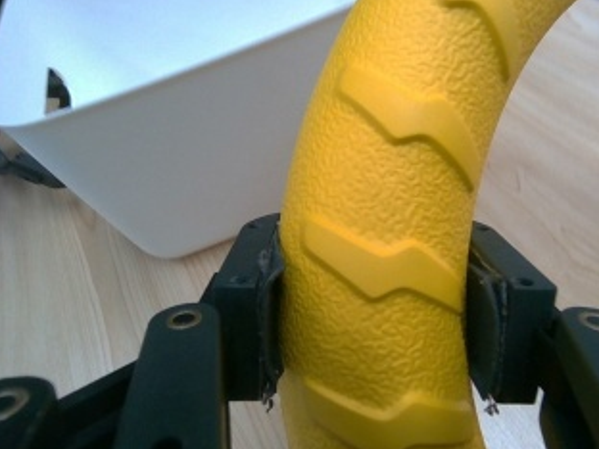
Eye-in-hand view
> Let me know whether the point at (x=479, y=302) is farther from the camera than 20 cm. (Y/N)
N
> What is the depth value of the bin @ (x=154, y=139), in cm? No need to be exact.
Close to 22 cm.
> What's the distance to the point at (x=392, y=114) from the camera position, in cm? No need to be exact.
I'd say 7 cm.
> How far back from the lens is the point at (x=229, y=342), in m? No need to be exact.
About 0.08 m.
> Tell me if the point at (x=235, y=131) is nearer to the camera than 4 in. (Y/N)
N
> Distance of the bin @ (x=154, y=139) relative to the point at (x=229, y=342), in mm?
Close to 171 mm.
